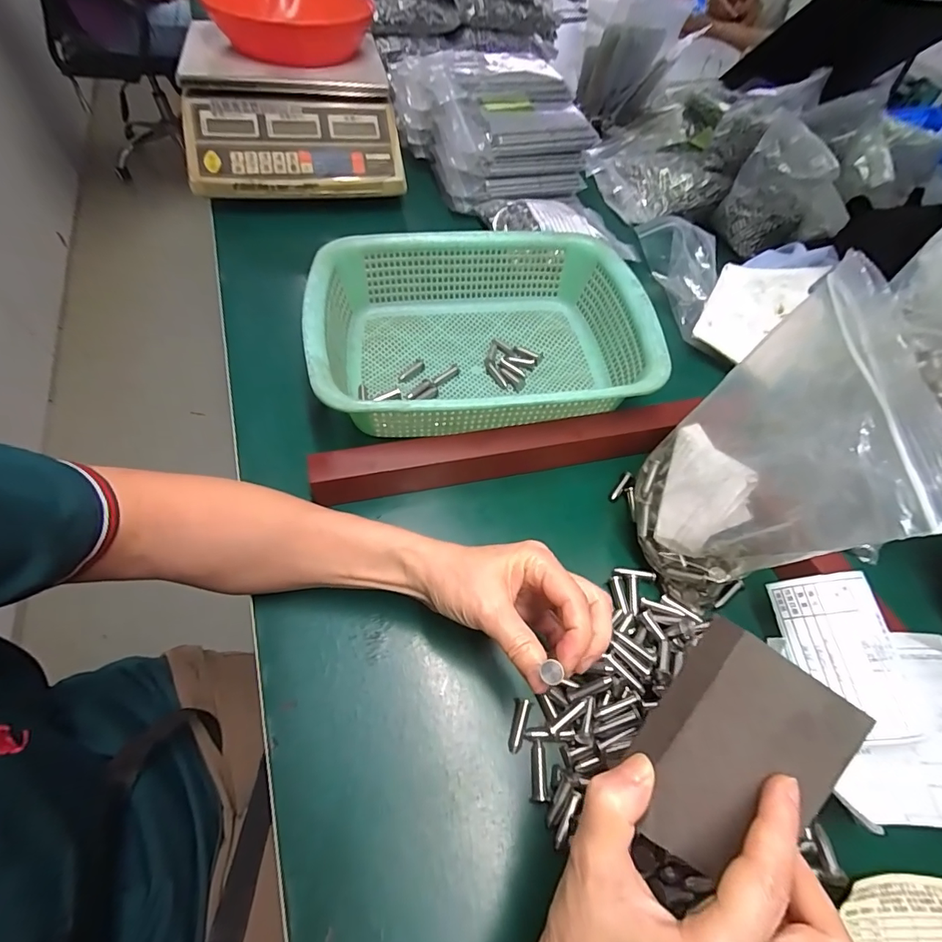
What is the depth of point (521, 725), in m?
0.279
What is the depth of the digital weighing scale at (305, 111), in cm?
59.5
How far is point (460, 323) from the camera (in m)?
0.389
